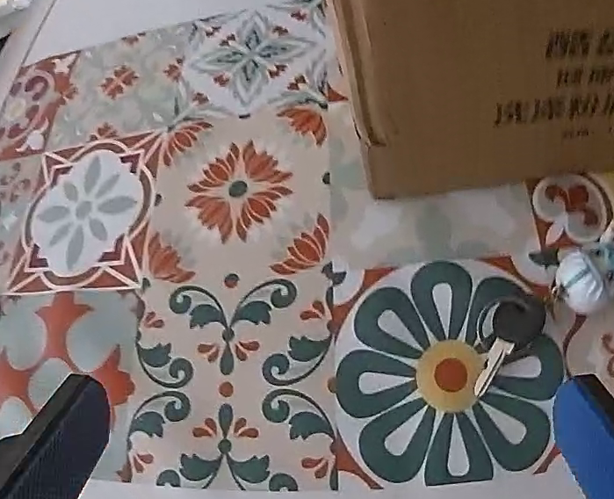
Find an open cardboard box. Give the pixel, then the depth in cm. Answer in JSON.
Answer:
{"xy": [593, 16], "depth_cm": 14.2}

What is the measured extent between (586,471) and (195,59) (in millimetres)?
311

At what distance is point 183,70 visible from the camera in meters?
0.319

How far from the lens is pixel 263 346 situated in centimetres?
22.5

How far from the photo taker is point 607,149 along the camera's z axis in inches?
8.24

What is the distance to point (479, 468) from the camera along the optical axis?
183 mm

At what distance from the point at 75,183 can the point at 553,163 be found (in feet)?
0.837

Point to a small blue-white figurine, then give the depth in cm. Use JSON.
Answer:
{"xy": [606, 269], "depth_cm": 18.1}

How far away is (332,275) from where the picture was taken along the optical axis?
234 mm

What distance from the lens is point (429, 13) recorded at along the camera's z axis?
0.145m

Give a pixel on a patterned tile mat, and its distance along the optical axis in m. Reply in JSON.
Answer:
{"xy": [180, 227], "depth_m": 0.262}

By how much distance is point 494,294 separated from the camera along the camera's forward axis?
0.698ft

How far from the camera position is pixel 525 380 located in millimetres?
195

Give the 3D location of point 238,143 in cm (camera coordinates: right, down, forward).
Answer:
(-3.6, -5.6, 28.0)

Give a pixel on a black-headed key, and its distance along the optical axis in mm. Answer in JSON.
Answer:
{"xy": [505, 341], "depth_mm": 198}

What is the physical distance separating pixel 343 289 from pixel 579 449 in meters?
0.145

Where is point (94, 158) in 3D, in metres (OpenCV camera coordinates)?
(-0.126, -0.053, 0.299)

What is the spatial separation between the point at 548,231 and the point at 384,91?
102 mm

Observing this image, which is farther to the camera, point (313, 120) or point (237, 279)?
point (313, 120)

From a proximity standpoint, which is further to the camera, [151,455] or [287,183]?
[287,183]

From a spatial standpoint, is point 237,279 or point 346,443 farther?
point 237,279
